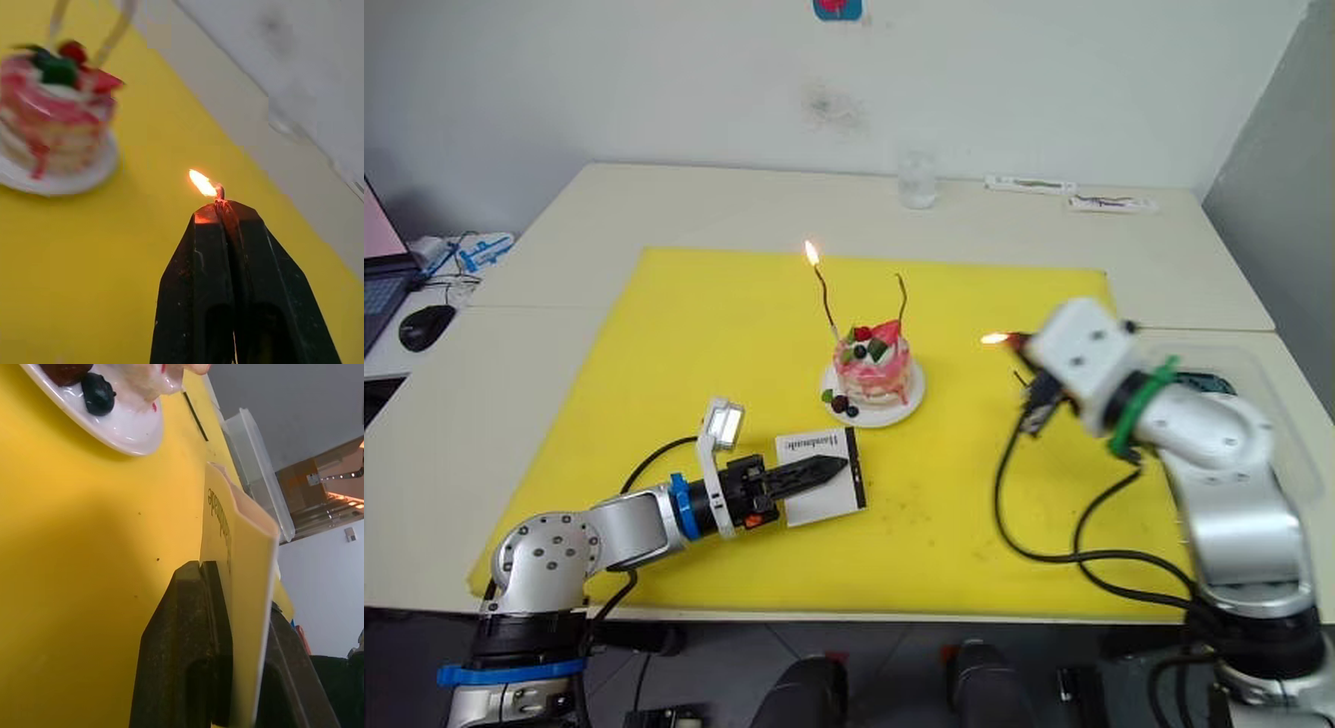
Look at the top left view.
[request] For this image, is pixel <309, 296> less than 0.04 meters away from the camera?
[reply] no
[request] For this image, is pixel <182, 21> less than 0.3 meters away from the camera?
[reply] no
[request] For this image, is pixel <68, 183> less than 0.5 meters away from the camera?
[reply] yes
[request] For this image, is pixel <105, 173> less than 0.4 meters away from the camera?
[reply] yes
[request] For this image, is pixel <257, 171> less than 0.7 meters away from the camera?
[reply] yes
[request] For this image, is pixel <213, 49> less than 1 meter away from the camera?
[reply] yes
